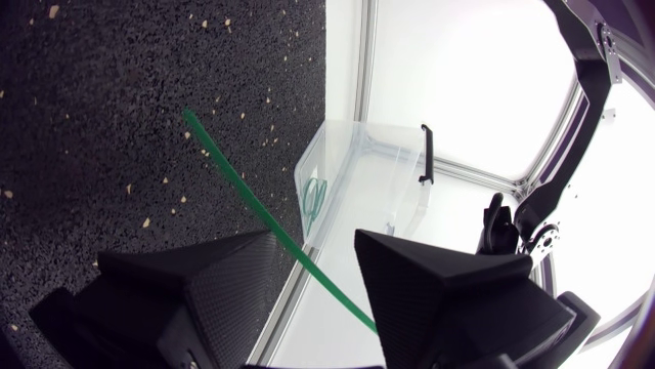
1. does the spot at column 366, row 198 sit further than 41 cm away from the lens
no
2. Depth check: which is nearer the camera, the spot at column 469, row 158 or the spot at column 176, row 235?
the spot at column 176, row 235
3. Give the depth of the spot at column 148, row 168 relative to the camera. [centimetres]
10.3 cm
